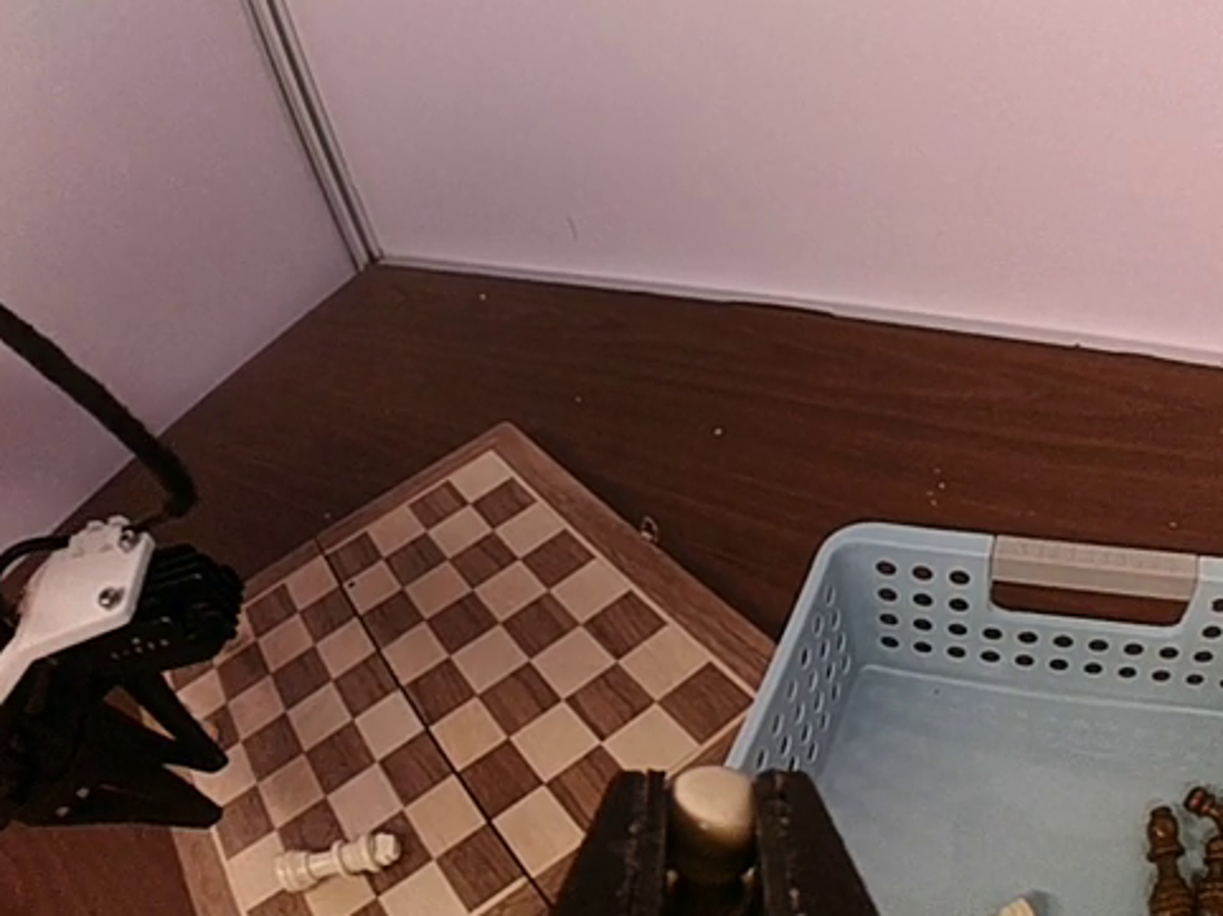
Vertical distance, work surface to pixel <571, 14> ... 0.222 m.
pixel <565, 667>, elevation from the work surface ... 0.025 m.
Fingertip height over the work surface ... 0.237 m.
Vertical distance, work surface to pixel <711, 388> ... 0.000 m.
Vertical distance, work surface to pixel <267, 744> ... 0.026 m.
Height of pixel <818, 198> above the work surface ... 0.076 m.
